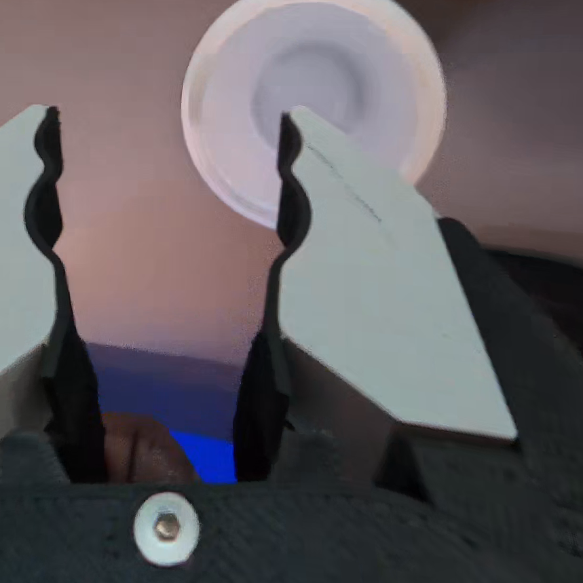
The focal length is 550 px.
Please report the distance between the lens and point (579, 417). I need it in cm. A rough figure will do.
around 8cm
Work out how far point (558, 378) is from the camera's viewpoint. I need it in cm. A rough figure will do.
around 8cm
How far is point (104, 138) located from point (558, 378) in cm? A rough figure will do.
around 31cm
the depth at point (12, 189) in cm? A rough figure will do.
around 9cm
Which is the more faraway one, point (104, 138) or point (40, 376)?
point (104, 138)
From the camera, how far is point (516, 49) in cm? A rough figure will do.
around 31cm
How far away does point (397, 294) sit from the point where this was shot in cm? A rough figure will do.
around 8cm
